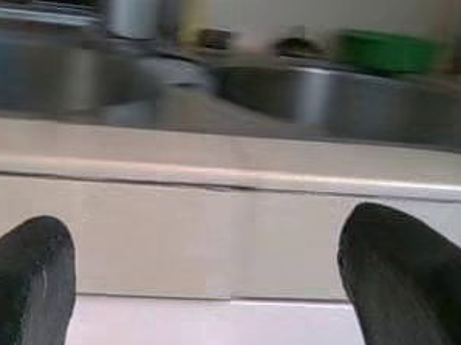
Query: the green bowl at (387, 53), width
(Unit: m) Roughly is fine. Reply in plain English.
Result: The width of the green bowl at (387, 53) is 0.06 m.
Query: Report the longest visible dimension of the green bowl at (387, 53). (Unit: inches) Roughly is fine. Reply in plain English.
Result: The overall length of the green bowl at (387, 53) works out to 5 in.
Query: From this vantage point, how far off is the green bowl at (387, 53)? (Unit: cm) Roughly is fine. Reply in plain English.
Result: In camera coordinates, the green bowl at (387, 53) has a depth of 83 cm.
